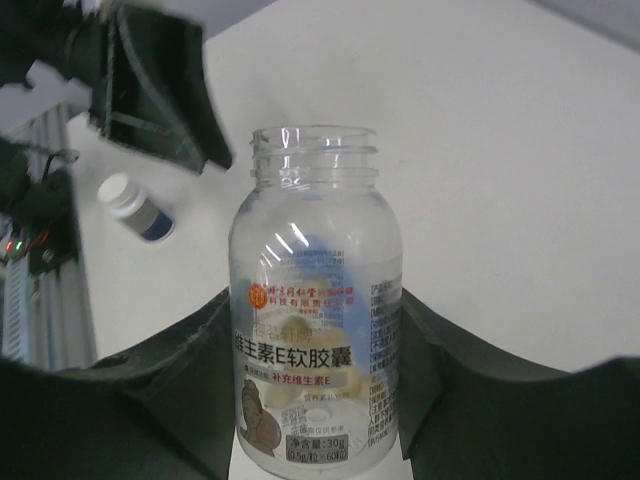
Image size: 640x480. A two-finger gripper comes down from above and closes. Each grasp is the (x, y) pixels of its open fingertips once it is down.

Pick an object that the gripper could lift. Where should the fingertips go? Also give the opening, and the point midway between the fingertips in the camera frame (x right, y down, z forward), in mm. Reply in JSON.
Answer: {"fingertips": [[110, 225], [153, 183]], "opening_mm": 69, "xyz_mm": [-223, -45, 456]}

